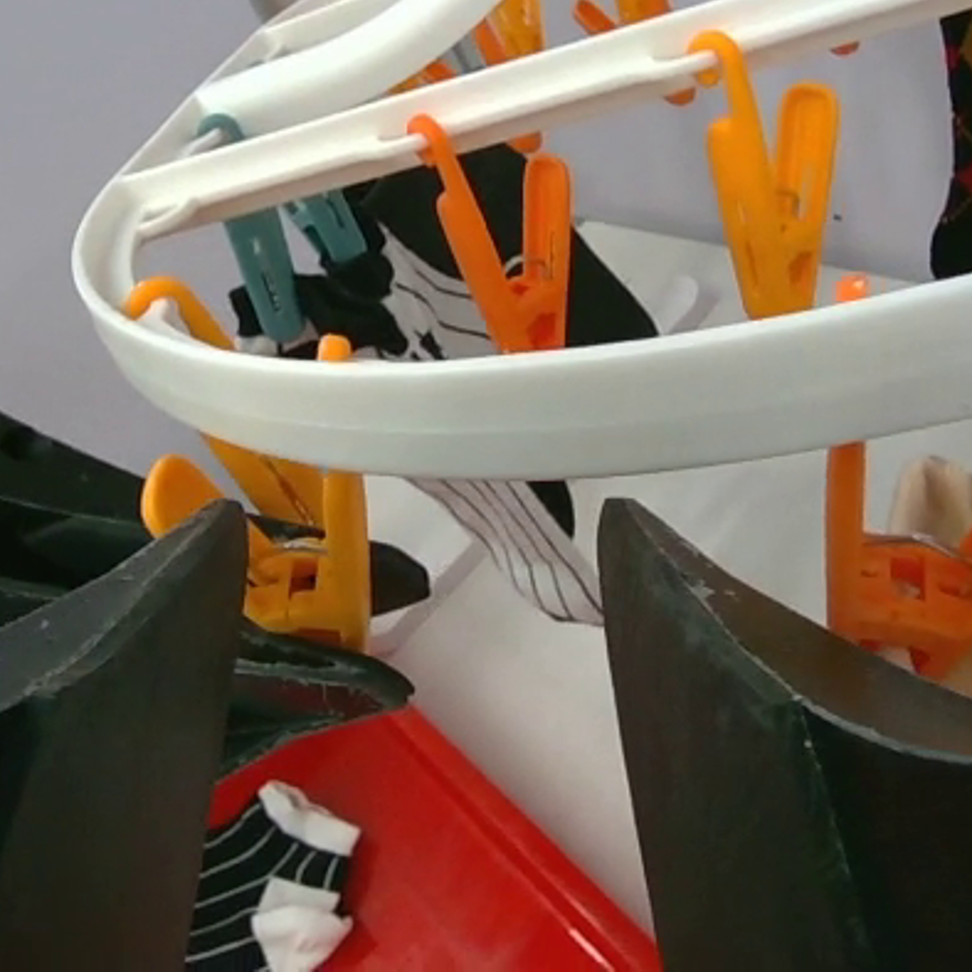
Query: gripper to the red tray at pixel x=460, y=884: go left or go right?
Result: right
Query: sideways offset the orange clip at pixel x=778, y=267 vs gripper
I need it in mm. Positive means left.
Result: -69
